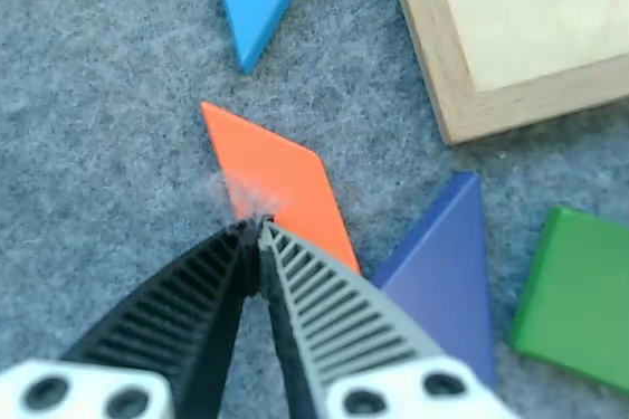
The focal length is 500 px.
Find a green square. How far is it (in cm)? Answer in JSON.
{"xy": [575, 318], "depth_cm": 11.3}
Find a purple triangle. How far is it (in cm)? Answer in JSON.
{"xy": [434, 276], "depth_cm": 11.6}
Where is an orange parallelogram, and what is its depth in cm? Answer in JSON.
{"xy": [268, 170], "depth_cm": 12.8}
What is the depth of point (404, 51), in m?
0.135
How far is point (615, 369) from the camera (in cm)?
11.1
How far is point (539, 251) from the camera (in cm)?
11.9
